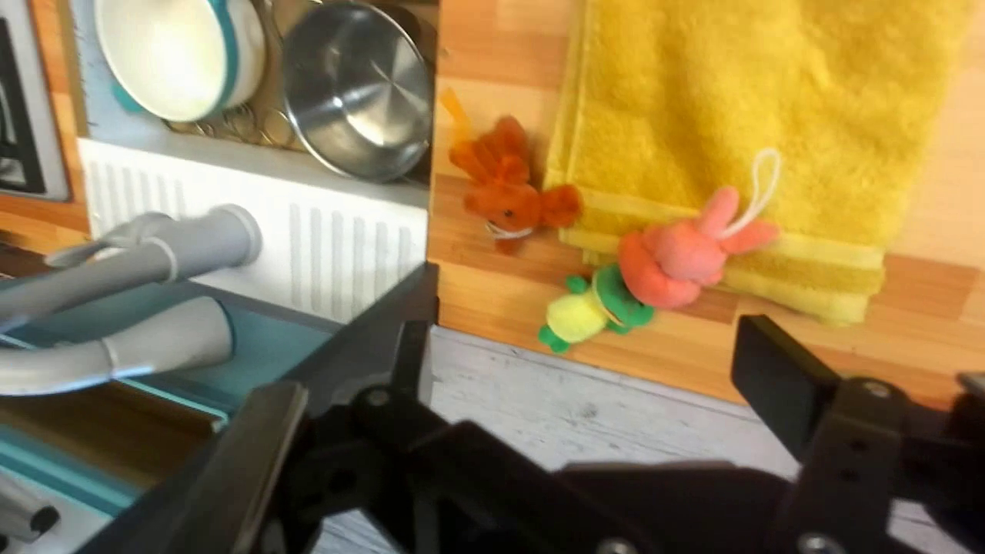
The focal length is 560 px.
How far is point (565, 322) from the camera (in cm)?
35.3
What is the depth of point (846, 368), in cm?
33.1
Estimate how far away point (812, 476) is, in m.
0.079
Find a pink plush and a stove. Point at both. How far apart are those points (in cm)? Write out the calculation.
Pink plush: pixel (675, 255), depth ≈ 30.2 cm
Stove: pixel (32, 168), depth ≈ 49.4 cm
Difference in the image plane ≈ 50.6 cm
Depth difference = 49.4 - 30.2 = 19.2 cm
Total distance = √(difference in the image plane² + depth difference²) = √(50.6² + 19.2²) = 54.1 cm
